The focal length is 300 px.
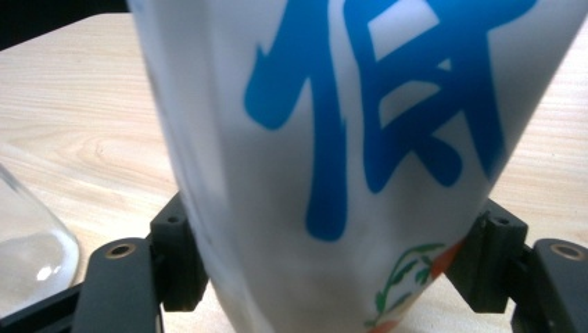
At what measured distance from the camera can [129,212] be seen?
176 millimetres

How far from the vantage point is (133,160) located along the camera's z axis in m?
0.213

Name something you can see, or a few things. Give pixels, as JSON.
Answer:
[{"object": "pouch", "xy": [347, 139]}]

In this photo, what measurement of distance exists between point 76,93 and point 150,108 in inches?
4.33

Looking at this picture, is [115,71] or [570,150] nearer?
[570,150]

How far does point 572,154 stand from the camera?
16.9 centimetres

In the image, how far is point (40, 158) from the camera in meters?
0.231

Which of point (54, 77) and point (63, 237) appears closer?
point (63, 237)

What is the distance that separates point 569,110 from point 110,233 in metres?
0.294

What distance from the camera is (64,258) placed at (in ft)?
0.458

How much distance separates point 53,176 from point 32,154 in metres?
0.048

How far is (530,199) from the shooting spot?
15.0 cm

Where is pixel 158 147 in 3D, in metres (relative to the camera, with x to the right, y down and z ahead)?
(-0.099, -0.014, 0.221)

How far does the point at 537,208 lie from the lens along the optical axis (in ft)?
0.478

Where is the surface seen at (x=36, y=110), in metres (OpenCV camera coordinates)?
(-0.251, -0.055, 0.293)

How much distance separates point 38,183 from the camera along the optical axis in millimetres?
208

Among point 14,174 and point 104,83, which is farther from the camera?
point 104,83

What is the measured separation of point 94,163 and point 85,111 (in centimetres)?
9.3
